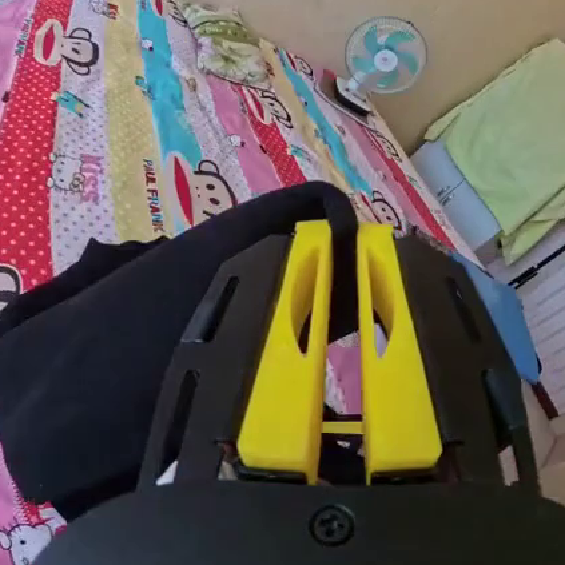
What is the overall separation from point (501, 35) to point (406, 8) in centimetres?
76.0

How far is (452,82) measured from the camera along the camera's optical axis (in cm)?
194.1

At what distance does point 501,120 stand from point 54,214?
2.37m

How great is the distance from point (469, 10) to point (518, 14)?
1.336 feet

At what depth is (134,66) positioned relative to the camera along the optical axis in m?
0.86

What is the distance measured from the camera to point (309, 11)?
1370 mm

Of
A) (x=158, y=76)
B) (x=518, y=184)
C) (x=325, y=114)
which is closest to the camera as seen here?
(x=158, y=76)

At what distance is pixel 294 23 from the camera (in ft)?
4.63

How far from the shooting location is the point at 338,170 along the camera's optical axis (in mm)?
1167

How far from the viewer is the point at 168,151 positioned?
77.6 centimetres

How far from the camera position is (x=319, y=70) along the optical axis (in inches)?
64.51

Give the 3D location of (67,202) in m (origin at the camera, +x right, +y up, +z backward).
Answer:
(-0.360, 0.120, -0.570)

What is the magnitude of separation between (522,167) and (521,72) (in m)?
0.67

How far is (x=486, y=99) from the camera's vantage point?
6.470 feet

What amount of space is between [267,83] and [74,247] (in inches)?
39.49

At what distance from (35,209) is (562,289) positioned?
8.966ft

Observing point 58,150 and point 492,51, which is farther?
point 492,51

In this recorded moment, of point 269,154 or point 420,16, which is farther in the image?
point 420,16

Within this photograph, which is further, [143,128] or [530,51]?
[530,51]

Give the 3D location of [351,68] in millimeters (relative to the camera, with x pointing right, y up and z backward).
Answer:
(288, 955, -1493)

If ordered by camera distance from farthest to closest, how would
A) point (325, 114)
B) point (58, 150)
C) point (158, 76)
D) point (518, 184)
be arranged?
point (518, 184)
point (325, 114)
point (158, 76)
point (58, 150)

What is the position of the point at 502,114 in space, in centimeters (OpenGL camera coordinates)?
(135.3, 103.3, -191.1)

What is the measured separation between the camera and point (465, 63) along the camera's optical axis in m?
1.83
